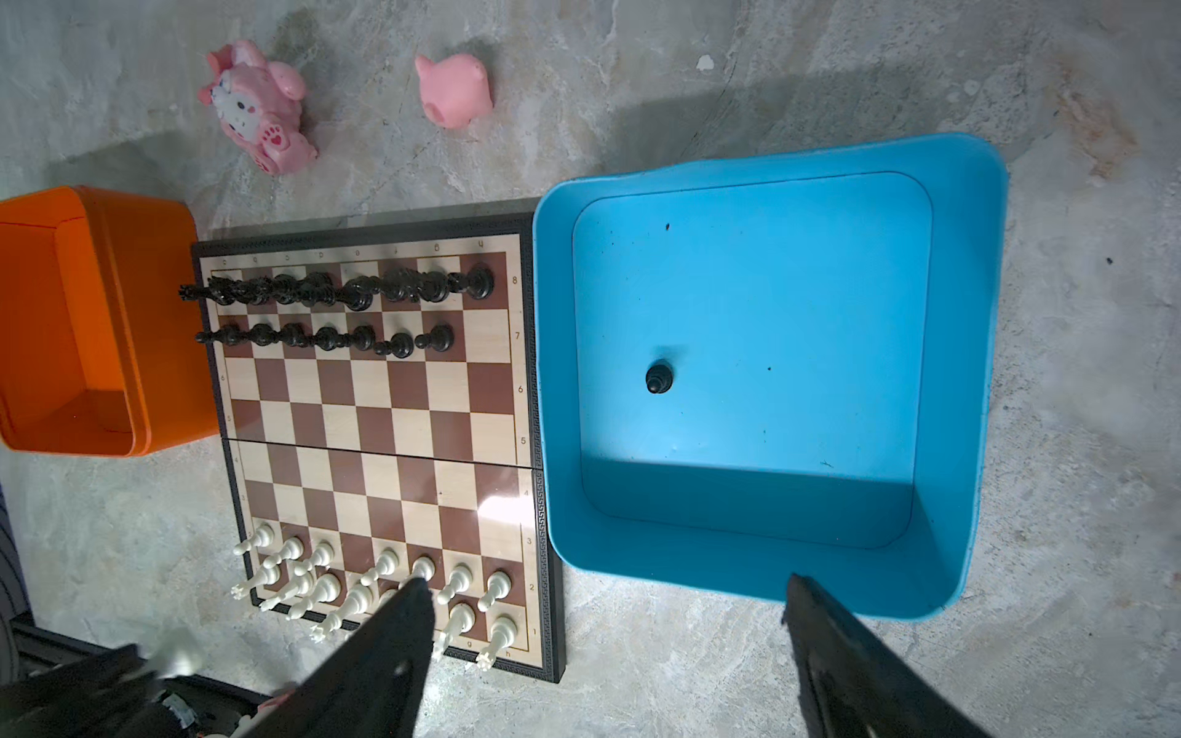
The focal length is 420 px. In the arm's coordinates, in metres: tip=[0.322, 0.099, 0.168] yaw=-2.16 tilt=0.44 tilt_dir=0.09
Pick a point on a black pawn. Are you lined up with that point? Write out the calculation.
Black pawn: pixel (440, 336)
Where the gripper would land: (678, 419)
Gap right in the picture ≈ -0.143 m
Gap up in the picture ≈ 0.045 m
Picture right, in the arm's axes = (cos(yaw), sin(yaw)) = (cos(-2.16), sin(-2.16)) = (-0.556, -0.831)
Picture up, in the arm's axes = (-sin(yaw), cos(yaw)) = (0.831, -0.556)
Move = gap right × picture right + gap up × picture up = -0.143 × (-0.556, -0.831) + 0.045 × (0.831, -0.556) = (0.117, 0.094) m
Target = tip + move = (0.322, 0.099) + (0.117, 0.094) = (0.439, 0.193) m
Distance to move = √(0.117² + 0.094²) = 0.150 m
Lined up (within 0.02 m)? 0.150 ≥ 0.02, so no
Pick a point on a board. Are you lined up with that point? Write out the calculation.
Board: pixel (383, 452)
Where the gripper would land: (678, 419)
Gap right in the picture ≈ -0.203 m
Gap up in the picture ≈ -0.032 m
Picture right, in the arm's axes = (cos(yaw), sin(yaw)) = (cos(-2.16), sin(-2.16)) = (-0.556, -0.831)
Picture up, in the arm's axes = (-sin(yaw), cos(yaw)) = (0.831, -0.556)
Move = gap right × picture right + gap up × picture up = -0.203 × (-0.556, -0.831) + (-0.032) × (0.831, -0.556) = (0.086, 0.186) m
Target = tip + move = (0.322, 0.099) + (0.086, 0.186) = (0.408, 0.285) m
Distance to move = √(0.086² + 0.186²) = 0.205 m
Lined up (within 0.02 m)? 0.205 ≥ 0.02, so no
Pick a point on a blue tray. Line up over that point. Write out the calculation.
Blue tray: pixel (801, 275)
Where the gripper would land: (678, 419)
Gap right in the picture ≈ 0.062 m
Gap up in the picture ≈ 0.076 m
Picture right, in the arm's axes = (cos(yaw), sin(yaw)) = (cos(-2.16), sin(-2.16)) = (-0.556, -0.831)
Picture up, in the arm's axes = (-sin(yaw), cos(yaw)) = (0.831, -0.556)
Move = gap right × picture right + gap up × picture up = 0.062 × (-0.556, -0.831) + 0.076 × (0.831, -0.556) = (0.029, -0.094) m
Target = tip + move = (0.322, 0.099) + (0.029, -0.094) = (0.351, 0.005) m
Distance to move = √(0.029² + (-0.094)²) = 0.098 m
Lined up to begin with (within 0.02 m)? 0.098 ≥ 0.02, so no
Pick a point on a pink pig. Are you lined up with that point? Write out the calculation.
Pink pig: pixel (256, 93)
Where the gripper would land: (678, 419)
Gap right in the picture ≈ -0.255 m
Gap up in the picture ≈ 0.183 m
Picture right, in the arm's axes = (cos(yaw), sin(yaw)) = (cos(-2.16), sin(-2.16)) = (-0.556, -0.831)
Picture up, in the arm's axes = (-sin(yaw), cos(yaw)) = (0.831, -0.556)
Move = gap right × picture right + gap up × picture up = -0.255 × (-0.556, -0.831) + 0.183 × (0.831, -0.556) = (0.294, 0.110) m
Target = tip + move = (0.322, 0.099) + (0.294, 0.110) = (0.616, 0.209) m
Distance to move = √(0.294² + 0.110²) = 0.314 m
Lined up (within 0.02 m)? 0.314 ≥ 0.02, so no
